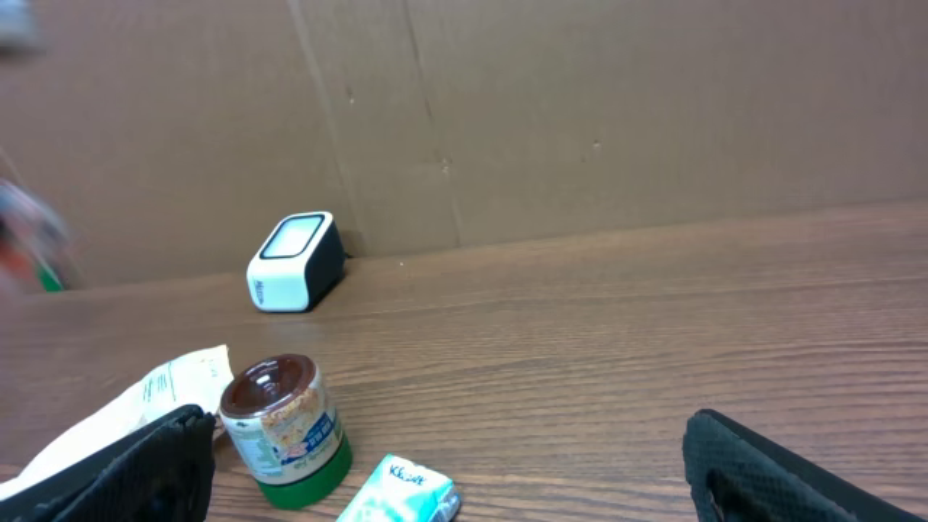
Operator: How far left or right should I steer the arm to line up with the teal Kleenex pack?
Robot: Left by 31 mm
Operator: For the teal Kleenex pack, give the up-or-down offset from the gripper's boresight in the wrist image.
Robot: Down by 171 mm
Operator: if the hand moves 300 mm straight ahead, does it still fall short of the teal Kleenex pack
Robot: Nope
